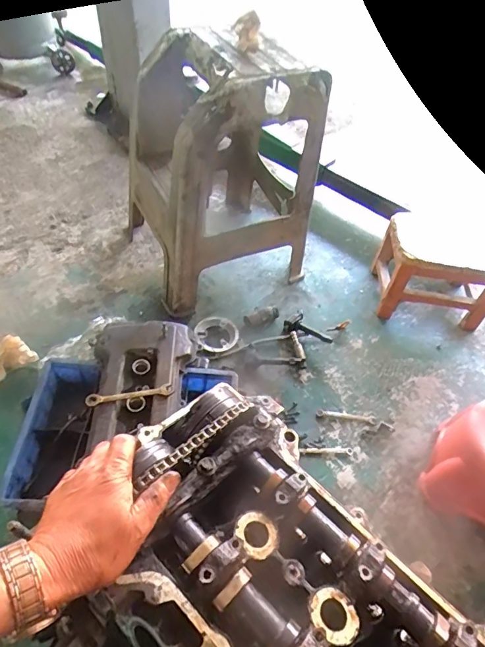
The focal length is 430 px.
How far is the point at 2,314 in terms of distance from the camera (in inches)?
45.55

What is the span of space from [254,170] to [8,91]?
3.606ft

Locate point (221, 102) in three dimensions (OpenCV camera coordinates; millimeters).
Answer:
(-43, -444, 866)

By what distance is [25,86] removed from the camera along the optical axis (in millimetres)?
1783

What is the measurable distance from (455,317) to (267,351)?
57.3cm

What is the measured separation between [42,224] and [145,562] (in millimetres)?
1285

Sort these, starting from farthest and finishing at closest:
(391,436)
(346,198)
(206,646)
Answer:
1. (346,198)
2. (391,436)
3. (206,646)

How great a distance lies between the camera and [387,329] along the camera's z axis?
124.0 centimetres

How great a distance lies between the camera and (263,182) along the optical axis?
4.807 feet

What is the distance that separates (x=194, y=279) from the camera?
1173 mm

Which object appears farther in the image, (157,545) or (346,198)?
(346,198)

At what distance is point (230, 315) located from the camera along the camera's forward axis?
1.252 m

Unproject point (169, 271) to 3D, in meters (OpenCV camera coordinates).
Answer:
(-0.199, -0.140, 1.170)

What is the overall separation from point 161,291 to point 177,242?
204mm

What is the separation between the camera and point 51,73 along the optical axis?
195.2cm

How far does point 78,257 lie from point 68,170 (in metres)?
0.511

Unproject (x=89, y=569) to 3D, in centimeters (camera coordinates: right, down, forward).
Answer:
(-10.7, 17.3, 30.4)

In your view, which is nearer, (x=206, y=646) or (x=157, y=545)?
(x=206, y=646)

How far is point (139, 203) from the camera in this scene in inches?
50.08

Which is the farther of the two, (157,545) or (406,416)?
(406,416)

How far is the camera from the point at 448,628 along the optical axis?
1.136 feet

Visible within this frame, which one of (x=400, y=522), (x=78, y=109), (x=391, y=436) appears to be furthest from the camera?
(x=78, y=109)

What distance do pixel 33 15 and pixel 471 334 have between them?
2.089 m
